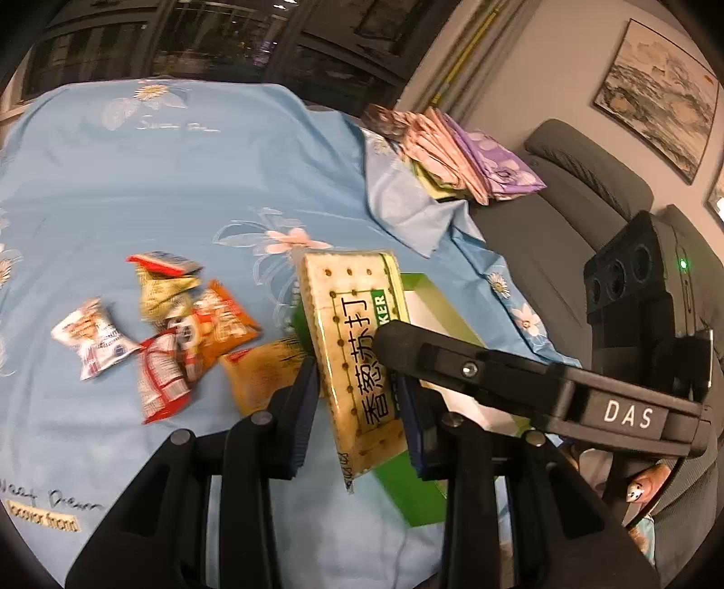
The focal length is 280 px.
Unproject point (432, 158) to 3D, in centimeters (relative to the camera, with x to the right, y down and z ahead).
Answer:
(19.0, -37.3, 67.1)

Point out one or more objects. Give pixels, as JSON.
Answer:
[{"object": "clear-wrapped soda cracker pack", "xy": [357, 348]}]

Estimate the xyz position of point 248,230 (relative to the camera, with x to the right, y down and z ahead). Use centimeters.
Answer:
(-18.4, -10.6, 41.1)

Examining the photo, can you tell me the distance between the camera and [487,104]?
1060 mm

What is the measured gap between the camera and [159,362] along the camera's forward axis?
0.18 m

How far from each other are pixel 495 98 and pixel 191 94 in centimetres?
134.7

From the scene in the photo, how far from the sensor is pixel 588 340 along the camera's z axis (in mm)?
545

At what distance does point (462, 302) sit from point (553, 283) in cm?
30.8

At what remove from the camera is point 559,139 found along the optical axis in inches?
28.47

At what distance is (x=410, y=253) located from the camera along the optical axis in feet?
2.07

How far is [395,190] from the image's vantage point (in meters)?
0.64

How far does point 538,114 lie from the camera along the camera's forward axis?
0.86 metres

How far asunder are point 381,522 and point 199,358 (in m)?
0.22

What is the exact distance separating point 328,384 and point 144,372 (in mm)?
191

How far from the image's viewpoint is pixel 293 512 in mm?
172

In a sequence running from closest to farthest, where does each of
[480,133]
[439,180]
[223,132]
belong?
1. [223,132]
2. [439,180]
3. [480,133]

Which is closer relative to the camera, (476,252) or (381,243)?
(381,243)

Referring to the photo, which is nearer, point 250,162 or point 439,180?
point 250,162
